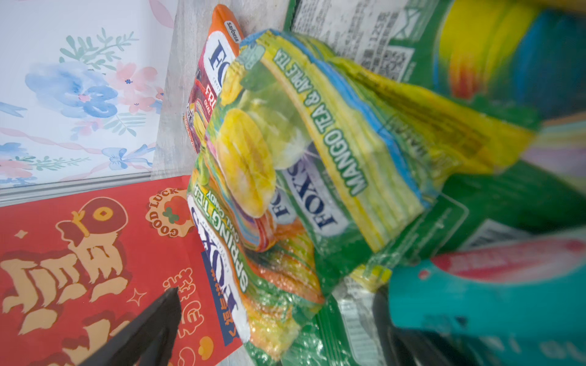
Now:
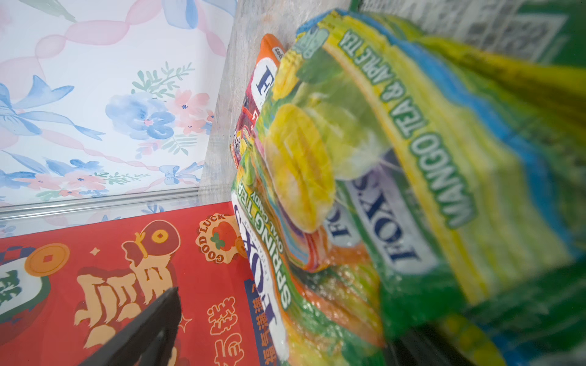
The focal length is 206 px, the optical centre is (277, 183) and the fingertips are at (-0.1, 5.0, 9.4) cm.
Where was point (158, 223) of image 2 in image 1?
[99, 200]
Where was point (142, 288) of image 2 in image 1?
[85, 268]
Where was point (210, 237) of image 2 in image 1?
[162, 212]
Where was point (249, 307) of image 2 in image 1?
[207, 276]
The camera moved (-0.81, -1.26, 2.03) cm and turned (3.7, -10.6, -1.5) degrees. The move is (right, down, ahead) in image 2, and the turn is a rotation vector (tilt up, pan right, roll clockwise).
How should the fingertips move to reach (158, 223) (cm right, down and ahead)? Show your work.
In image 1: (99, 200)
Lens distortion: small, but non-square pixels can throw off triangulation
Depth: about 21.9 cm
Right of the camera: about -12.6 cm
Down from the camera: about 4.0 cm
Offset = (right, down, depth) - fingertips = (-12.6, 4.0, 21.9) - (-0.1, 5.0, 9.4) = (-12.5, -1.0, 12.5) cm
Is that point where the fingertips would close? no
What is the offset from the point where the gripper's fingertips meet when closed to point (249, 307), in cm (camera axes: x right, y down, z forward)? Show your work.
In image 1: (207, 276)
Lens distortion: small, but non-square pixels can throw off triangulation
Depth: about 20.4 cm
Right of the camera: about -2.7 cm
Down from the camera: about 11.6 cm
Offset = (right, down, depth) - fingertips = (-2.7, 11.6, 20.4) - (-0.1, 5.0, 9.4) = (-2.6, 6.6, 11.0) cm
Is that point where the fingertips would close? no
